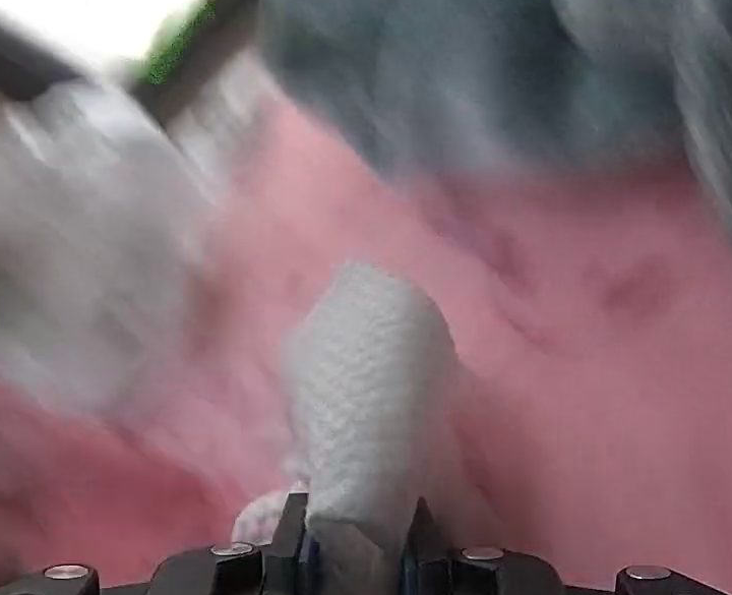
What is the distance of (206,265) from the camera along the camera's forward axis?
316 millimetres

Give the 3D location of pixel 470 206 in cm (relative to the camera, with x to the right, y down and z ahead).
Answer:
(2.8, -2.4, 20.1)

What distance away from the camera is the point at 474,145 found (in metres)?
0.189

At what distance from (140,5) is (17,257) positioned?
285 mm

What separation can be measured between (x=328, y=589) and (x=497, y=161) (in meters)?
0.118

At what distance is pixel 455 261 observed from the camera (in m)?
0.196

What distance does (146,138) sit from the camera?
1.115 ft

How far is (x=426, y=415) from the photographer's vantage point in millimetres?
124

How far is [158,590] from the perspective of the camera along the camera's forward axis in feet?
0.275

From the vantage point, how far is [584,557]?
129 mm

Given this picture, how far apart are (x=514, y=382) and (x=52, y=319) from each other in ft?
0.877

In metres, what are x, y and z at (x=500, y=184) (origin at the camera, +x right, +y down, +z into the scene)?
(0.035, -0.030, 0.195)

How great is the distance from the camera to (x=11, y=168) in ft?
1.151

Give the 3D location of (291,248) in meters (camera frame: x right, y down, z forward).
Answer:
(-0.027, -0.018, 0.273)

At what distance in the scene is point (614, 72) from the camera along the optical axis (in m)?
0.154

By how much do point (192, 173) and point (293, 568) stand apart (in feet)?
0.871
